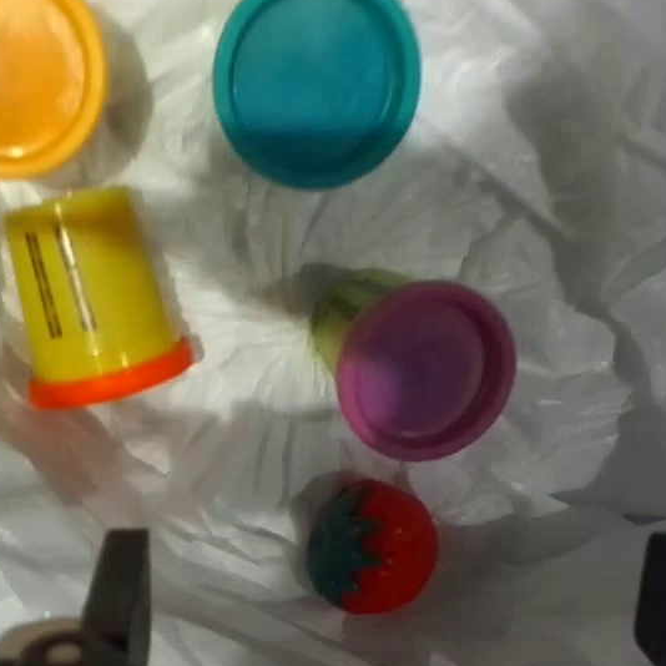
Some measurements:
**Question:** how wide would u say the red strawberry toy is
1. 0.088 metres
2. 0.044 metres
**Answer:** 2

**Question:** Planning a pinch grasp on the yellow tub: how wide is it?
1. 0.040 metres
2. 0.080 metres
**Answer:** 1

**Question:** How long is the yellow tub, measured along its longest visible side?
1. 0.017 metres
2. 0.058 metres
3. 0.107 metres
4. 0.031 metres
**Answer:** 2

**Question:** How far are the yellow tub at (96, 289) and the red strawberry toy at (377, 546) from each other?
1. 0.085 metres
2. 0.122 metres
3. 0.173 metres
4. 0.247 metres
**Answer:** 2

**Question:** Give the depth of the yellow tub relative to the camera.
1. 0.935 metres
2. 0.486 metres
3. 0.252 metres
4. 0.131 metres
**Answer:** 3

